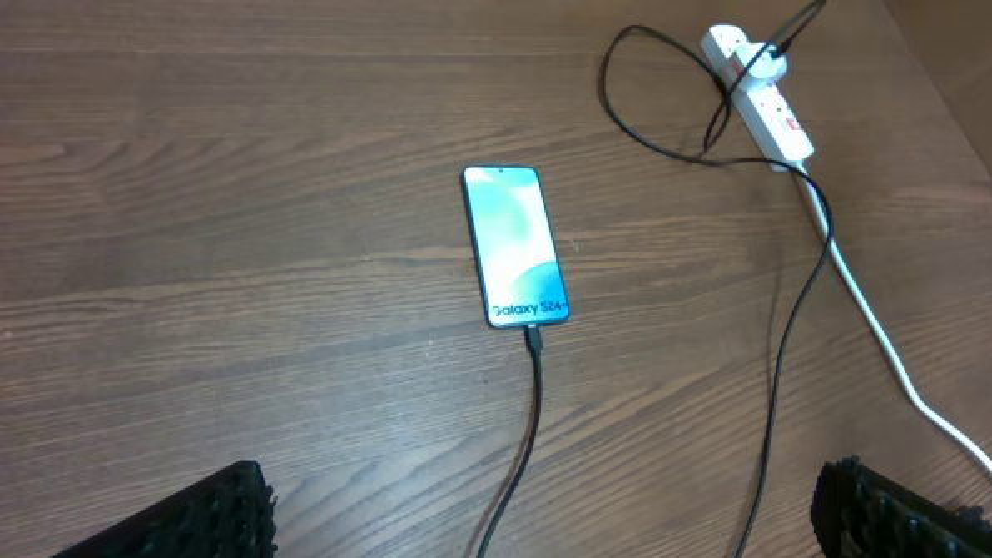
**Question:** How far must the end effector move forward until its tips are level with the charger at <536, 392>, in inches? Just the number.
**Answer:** 11.8

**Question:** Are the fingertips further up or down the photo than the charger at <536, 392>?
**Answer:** down

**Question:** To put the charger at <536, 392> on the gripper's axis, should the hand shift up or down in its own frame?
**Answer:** down

